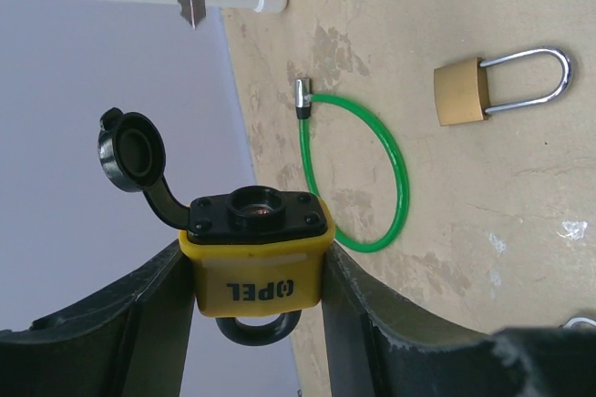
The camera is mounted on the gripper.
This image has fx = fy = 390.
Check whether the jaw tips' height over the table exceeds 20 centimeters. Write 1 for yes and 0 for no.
1.
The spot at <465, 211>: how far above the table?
0.0 centimeters.
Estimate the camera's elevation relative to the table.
35.6 centimeters.
